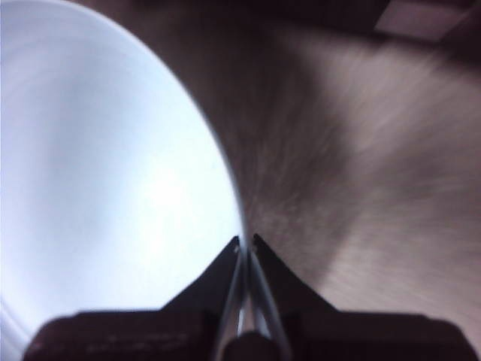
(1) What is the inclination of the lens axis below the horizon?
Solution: around 61 deg
